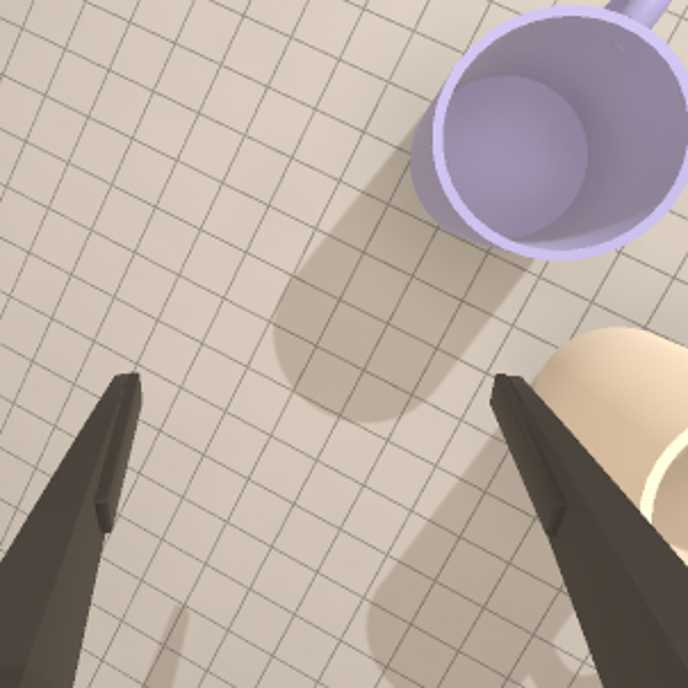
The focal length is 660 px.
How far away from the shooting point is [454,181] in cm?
27.5

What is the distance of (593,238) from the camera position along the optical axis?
213 mm

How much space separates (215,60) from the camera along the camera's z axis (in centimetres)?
27.0

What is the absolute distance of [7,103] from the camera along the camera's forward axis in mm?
275

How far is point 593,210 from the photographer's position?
245 millimetres

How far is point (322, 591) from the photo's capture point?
12.47 inches
